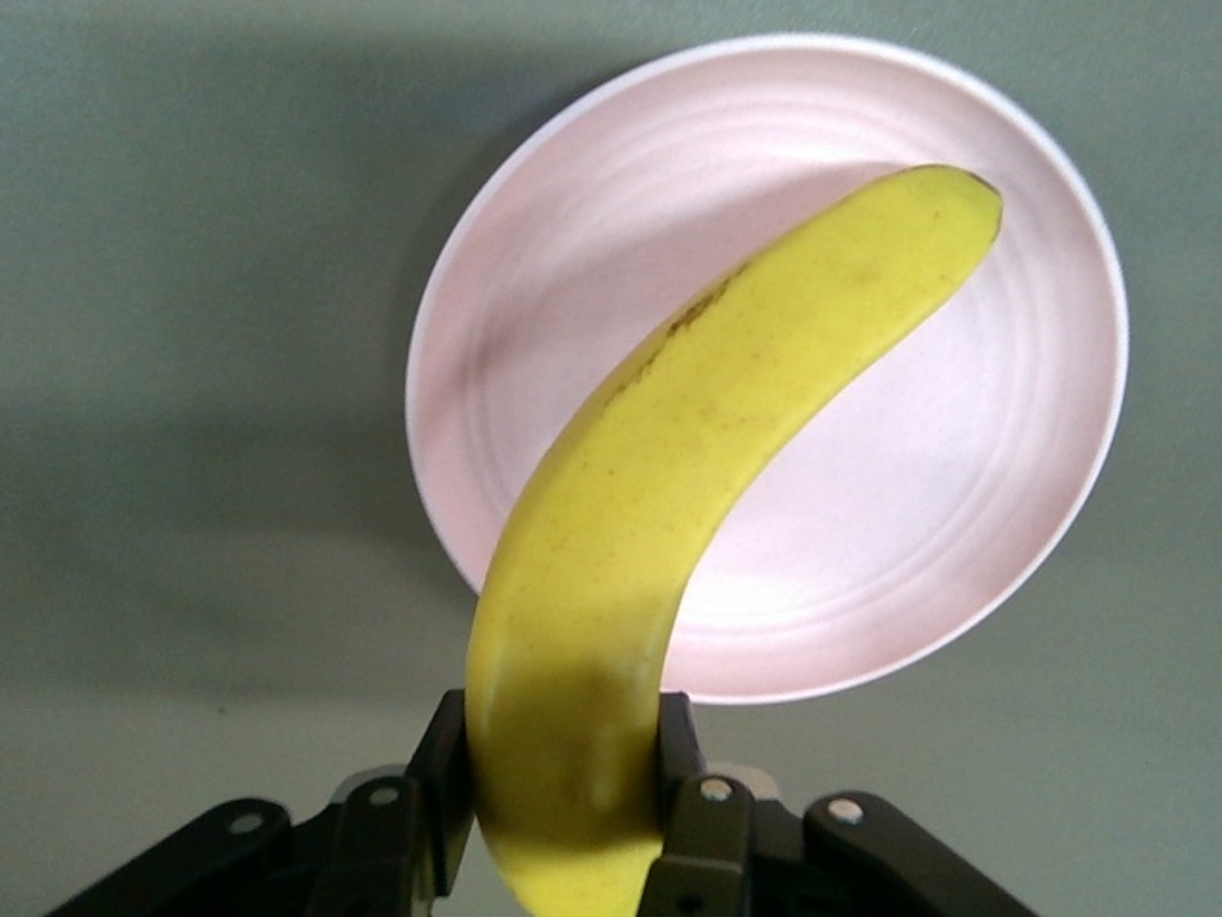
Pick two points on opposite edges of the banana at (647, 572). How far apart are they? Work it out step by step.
Actual size ≈ 14.4 cm
Edges: (495, 858), (847, 198)
Apparent size = √((847 − 495)² + (858 − 198)²) = 748 px
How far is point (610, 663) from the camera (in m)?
0.127
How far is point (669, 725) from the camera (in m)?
0.142
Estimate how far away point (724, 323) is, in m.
0.132
